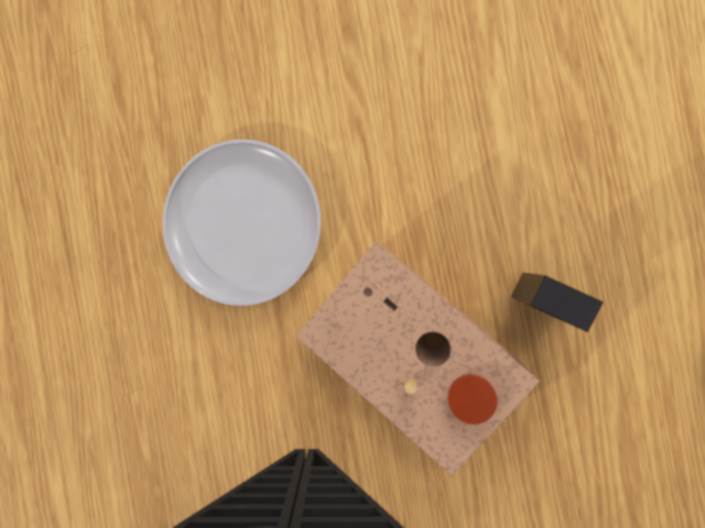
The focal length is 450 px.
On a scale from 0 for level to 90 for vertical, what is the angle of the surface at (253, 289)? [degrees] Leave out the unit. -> 21
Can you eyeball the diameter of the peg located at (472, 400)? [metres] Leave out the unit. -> 0.037
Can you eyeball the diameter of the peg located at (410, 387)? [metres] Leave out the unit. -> 0.009
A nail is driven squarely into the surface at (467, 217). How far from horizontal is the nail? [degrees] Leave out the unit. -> 90
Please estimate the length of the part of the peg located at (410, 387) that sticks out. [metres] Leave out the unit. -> 0.010
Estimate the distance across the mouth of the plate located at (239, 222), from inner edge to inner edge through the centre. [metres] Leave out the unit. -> 0.154
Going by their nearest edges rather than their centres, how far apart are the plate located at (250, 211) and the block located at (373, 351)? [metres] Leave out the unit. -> 0.038
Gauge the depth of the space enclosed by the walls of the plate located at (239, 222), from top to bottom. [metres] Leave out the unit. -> 0.011
